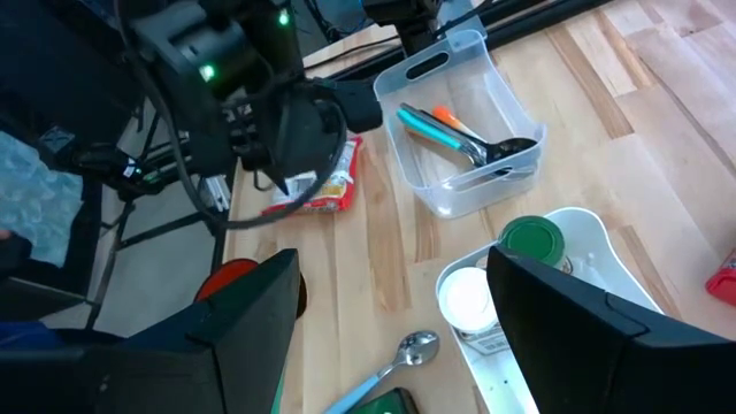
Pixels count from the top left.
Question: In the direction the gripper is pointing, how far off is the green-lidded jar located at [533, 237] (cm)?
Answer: 14.1 cm in the pointing direction.

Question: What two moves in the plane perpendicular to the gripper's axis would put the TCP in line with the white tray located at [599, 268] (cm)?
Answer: The alignment correction needed for the white tray located at [599, 268] in the gripper frame is 18.6 cm to the right and 10.5 cm down.

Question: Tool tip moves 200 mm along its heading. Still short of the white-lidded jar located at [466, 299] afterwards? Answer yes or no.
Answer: no

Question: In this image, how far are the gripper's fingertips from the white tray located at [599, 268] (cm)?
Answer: Roughly 27.9 cm.

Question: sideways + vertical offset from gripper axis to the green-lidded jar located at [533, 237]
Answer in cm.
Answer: Go 10.6 cm to the right and 5.8 cm down.

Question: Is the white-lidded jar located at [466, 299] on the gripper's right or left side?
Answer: My answer: right.

